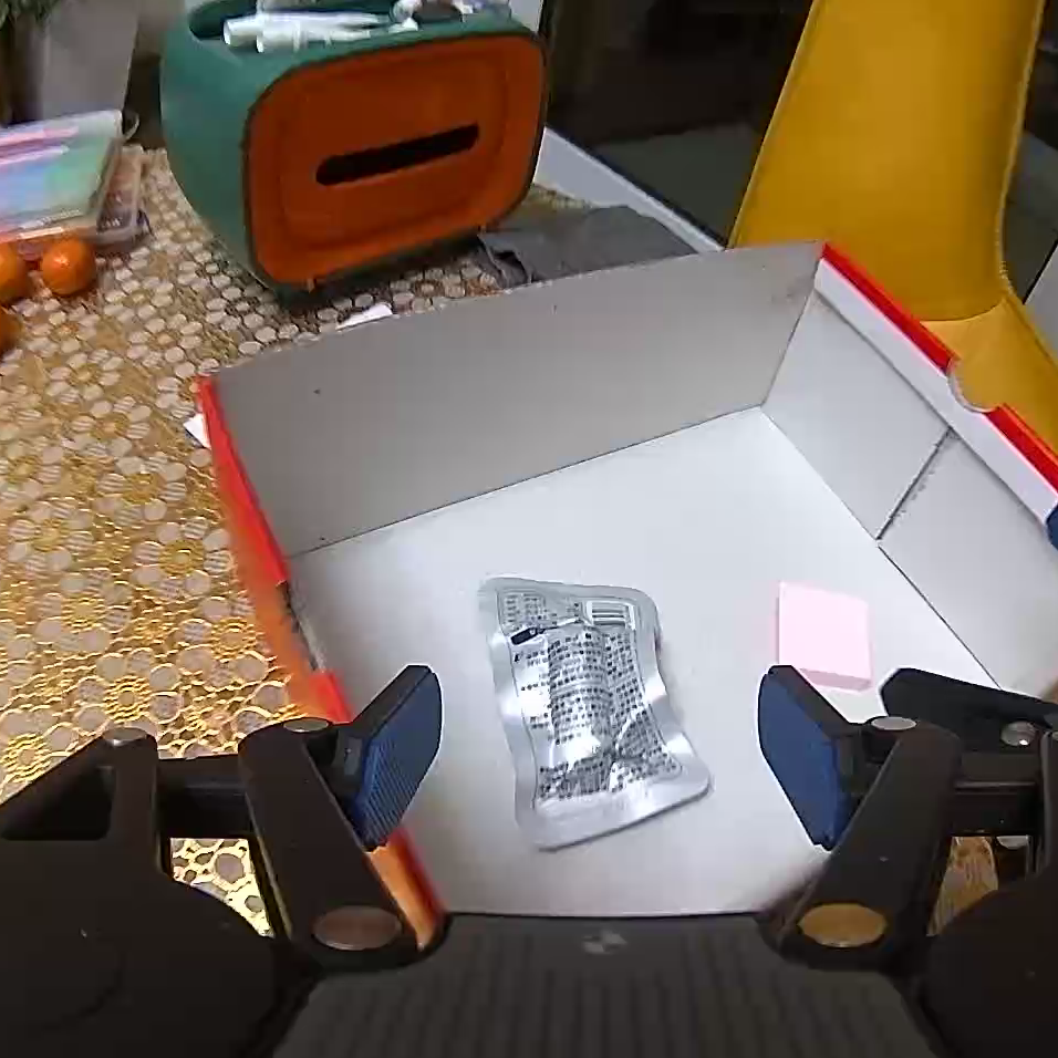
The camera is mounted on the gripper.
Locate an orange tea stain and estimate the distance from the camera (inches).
I don't see any orange tea stain in this image.
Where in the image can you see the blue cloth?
I don't see the blue cloth anywhere in the frame.
